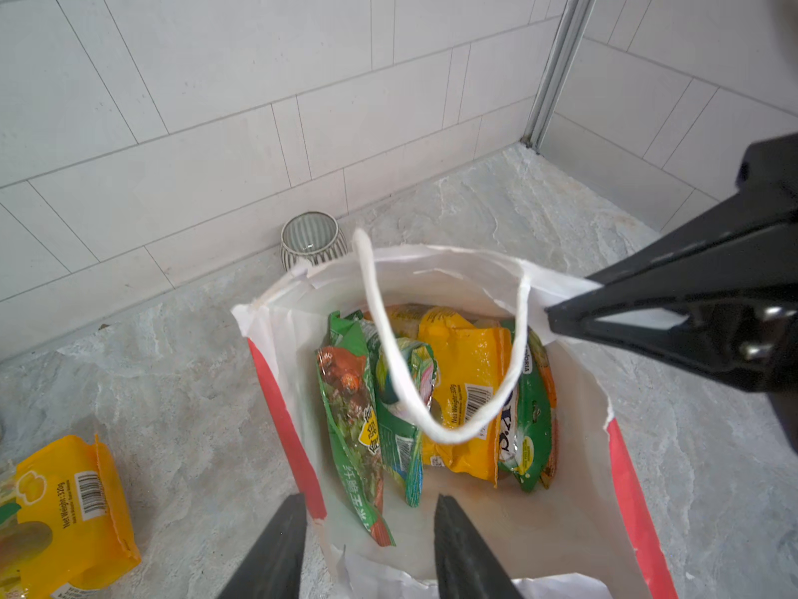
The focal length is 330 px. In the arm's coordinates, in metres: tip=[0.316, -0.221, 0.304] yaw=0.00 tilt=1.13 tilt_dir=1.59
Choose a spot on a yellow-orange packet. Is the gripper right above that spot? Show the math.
Yellow-orange packet: pixel (464, 383)
Where the gripper would land: (375, 572)
Error right in the picture ≈ 0.080 m
Error up in the picture ≈ 0.115 m
Picture right, in the arm's axes = (cos(yaw), sin(yaw)) = (cos(0.00), sin(0.00)) = (1.000, 0.000)
Picture up, in the arm's axes = (-sin(yaw), cos(yaw)) = (0.000, 1.000)
Move = error right * picture right + error up * picture up = 0.080 * (1.000, 0.000) + 0.115 * (0.000, 1.000) = (0.080, 0.115) m
Goal = tip + move = (0.316, -0.221) + (0.080, 0.115) = (0.396, -0.106) m
Distance to move = sqrt(0.080^2 + 0.115^2) = 0.140 m
Lined up (within 0.02 m)? 0.140 >= 0.02, so no
